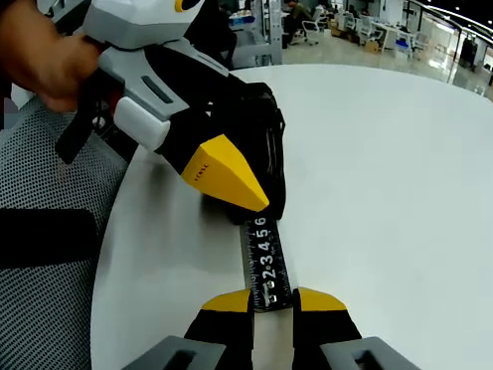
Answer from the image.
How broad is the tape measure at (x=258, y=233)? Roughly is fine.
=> 2 centimetres.
